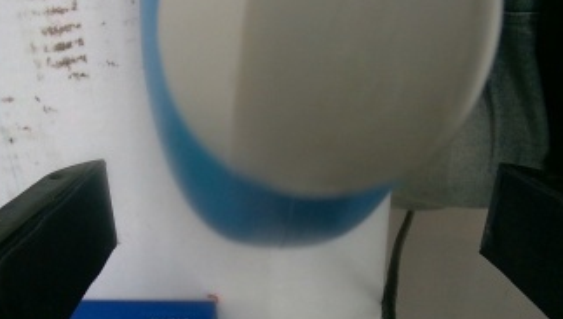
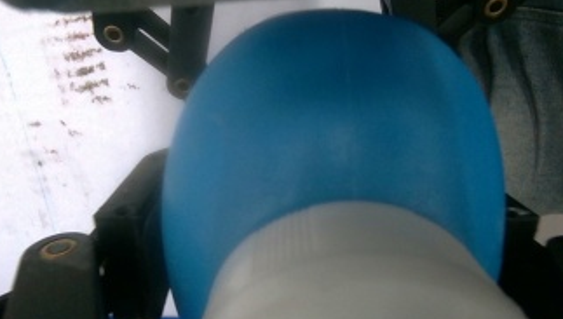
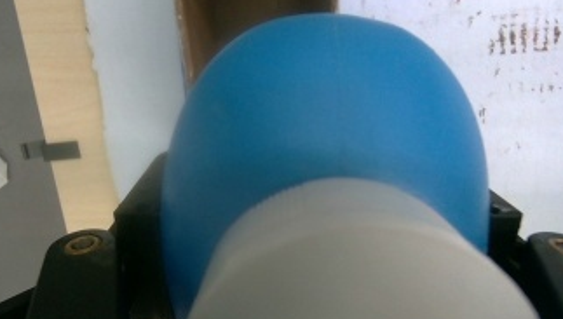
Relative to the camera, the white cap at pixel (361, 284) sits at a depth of 5 cm.
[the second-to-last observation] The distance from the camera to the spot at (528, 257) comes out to 9 cm.
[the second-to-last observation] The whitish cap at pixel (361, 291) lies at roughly 5 cm from the camera.
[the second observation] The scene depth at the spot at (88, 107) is 27 cm.
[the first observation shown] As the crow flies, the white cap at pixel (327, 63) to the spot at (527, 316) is 135 cm.
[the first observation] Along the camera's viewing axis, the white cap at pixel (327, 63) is 13 cm out.
